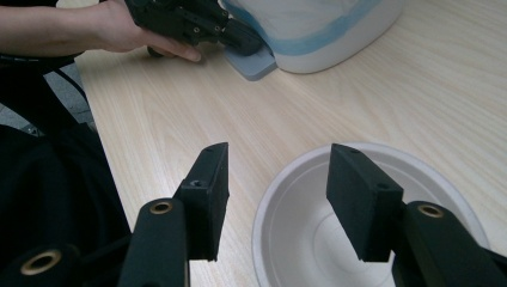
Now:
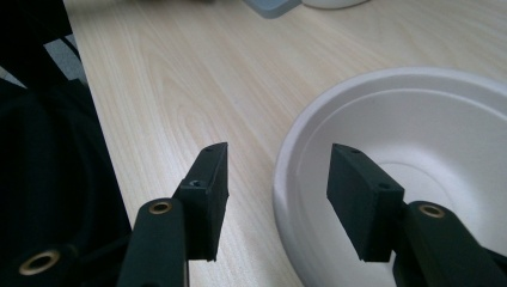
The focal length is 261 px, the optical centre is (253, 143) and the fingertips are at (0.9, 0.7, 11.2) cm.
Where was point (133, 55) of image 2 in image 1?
[137, 111]
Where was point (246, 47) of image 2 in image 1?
[233, 107]
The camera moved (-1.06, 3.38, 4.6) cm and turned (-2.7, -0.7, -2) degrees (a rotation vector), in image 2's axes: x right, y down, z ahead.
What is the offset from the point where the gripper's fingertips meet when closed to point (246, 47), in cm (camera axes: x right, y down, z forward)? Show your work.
Same point in image 1: (233, 107)
Lens distortion: small
Corrected for the turn = (233, 107) rotated by (2.7, 0.7, 2) degrees = (238, 94)
Parallax in y = 94 - 47 = 47 px
Pixels from centre = 94 - 143 = -49 px
Depth = (focal length * move down - pixels from centre * move ahead) / parallax = (261 * 3.38 - (-49) * 4.6) / 47 = (882.18 - (-225.4)) / 47 = 1107.58 / 47 = 23.6 cm
Right of the camera = (x - centre x) * depth / focal length = (246 - 253) * 23.6 / 261 = -0.6 cm
Down from the camera = (y - centre y) * depth / focal length = (47 - 143) * 23.6 / 261 = -8.7 cm
Offset = (right, down, depth) - fingertips = (-0.6, -8.7, 23.6) - (0.9, 0.7, 11.2) = (-1.5, -9.4, 12.4) cm
Between the fingers? no
